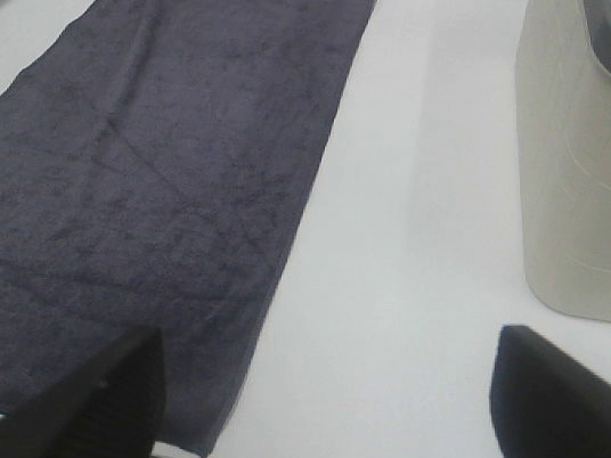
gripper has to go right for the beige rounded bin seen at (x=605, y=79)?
Yes
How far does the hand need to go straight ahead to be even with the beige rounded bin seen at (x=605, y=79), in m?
Ignoring sideways offset, the beige rounded bin seen at (x=605, y=79) is ahead of the fingertips along the tool axis by 0.169 m.
